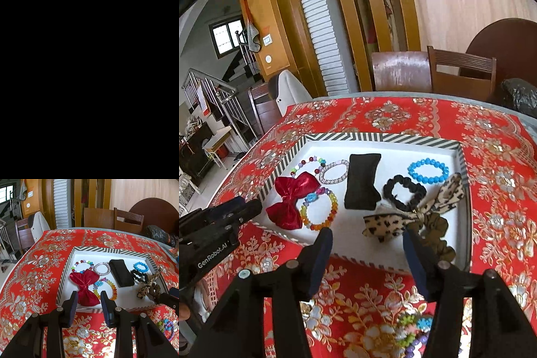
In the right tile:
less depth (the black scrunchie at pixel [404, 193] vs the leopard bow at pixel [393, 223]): The leopard bow.
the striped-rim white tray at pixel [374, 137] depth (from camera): 318 mm.
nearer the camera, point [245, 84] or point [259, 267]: Point [259, 267].
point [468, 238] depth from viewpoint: 153 mm.
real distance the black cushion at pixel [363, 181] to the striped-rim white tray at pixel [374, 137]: 113 mm.
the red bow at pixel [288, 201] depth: 262 mm.
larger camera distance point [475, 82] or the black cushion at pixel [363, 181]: Point [475, 82].
